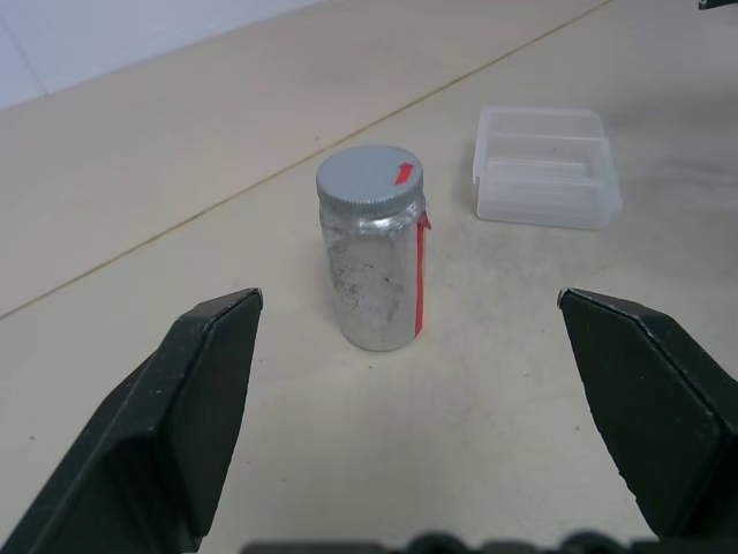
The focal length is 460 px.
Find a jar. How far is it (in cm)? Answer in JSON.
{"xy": [371, 261], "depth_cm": 21.4}
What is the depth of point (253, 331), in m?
0.10
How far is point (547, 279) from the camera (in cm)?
28.8
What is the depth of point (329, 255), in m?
0.23
